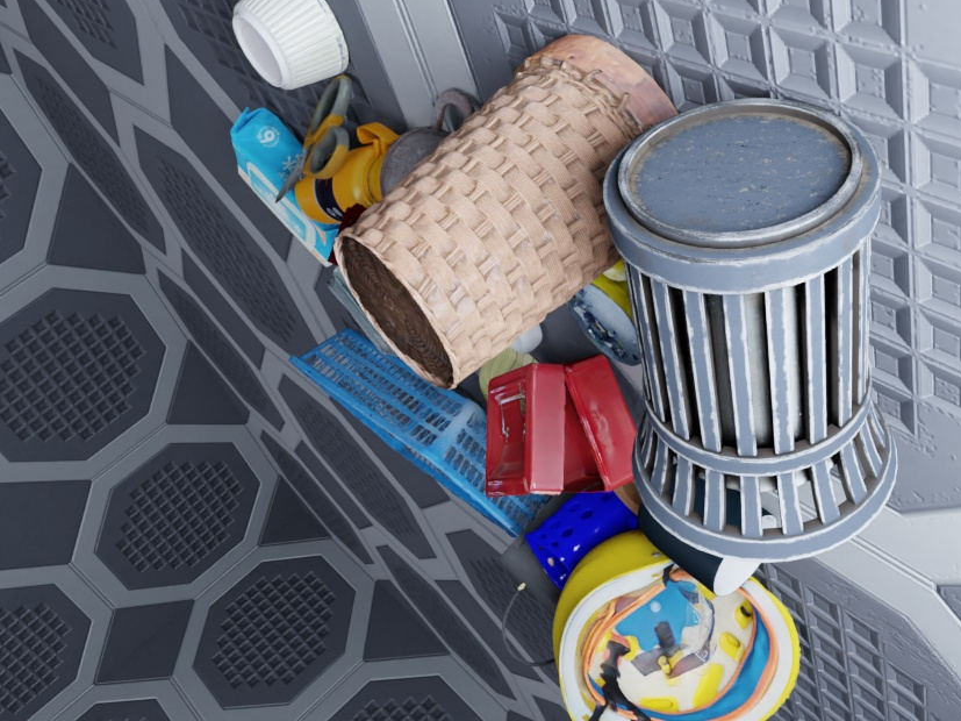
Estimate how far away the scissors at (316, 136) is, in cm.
110.1
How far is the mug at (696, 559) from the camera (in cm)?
95.7
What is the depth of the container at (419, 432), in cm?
137.7
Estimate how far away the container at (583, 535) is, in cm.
115.5
